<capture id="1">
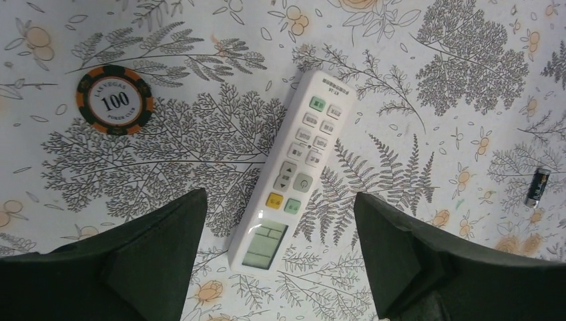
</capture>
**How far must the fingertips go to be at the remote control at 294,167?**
0.047m.

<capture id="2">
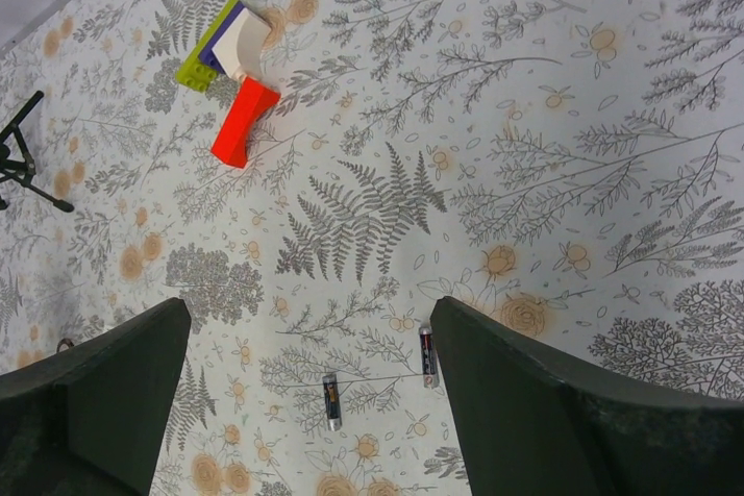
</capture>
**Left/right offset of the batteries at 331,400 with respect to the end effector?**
Right: 0.016m.

